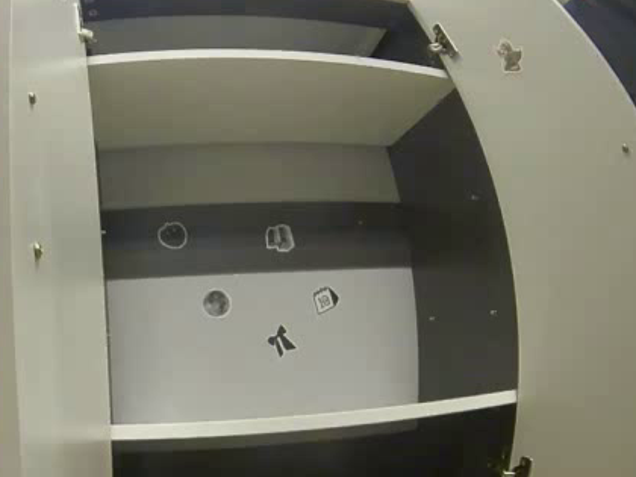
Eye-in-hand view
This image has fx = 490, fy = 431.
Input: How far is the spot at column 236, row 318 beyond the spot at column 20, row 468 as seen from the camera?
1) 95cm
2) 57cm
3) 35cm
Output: 2
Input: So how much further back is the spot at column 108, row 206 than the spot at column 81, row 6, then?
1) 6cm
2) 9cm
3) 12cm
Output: 3
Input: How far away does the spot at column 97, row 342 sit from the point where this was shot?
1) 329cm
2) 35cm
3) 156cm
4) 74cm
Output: 2
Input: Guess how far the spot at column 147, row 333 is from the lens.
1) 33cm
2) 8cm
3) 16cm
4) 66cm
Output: 4
